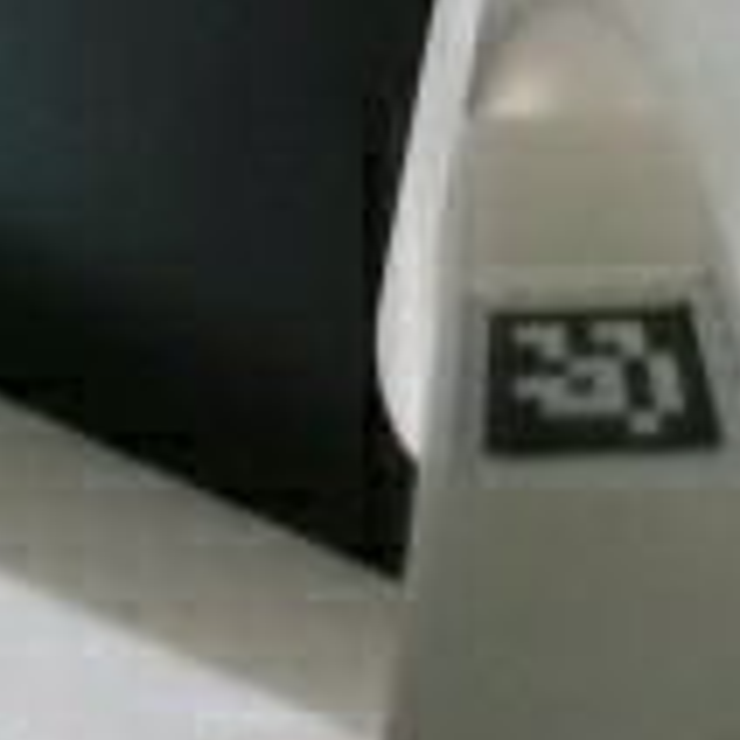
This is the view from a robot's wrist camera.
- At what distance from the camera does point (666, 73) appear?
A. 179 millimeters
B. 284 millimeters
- A
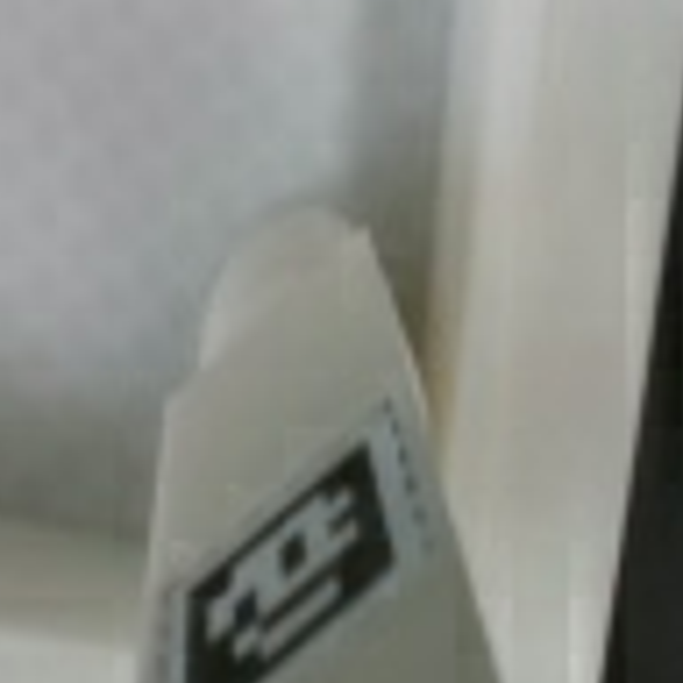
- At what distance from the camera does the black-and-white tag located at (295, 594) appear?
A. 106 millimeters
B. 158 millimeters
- A
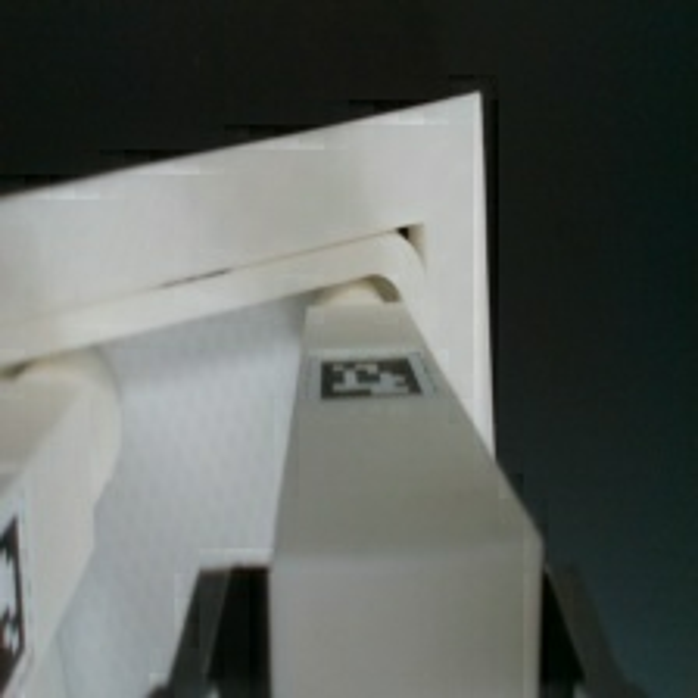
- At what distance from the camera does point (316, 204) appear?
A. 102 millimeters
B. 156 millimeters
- B
